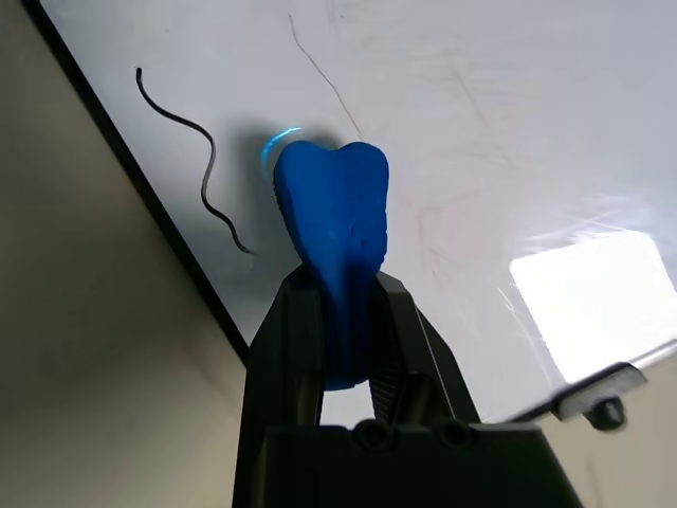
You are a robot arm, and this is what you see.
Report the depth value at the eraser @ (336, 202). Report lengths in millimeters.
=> 121
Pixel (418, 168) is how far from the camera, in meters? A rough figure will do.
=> 0.17
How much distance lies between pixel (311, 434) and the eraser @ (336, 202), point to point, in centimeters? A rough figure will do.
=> 7
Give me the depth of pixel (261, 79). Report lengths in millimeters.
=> 153
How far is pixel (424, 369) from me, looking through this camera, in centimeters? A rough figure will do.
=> 9
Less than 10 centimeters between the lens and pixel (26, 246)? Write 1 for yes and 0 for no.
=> 0
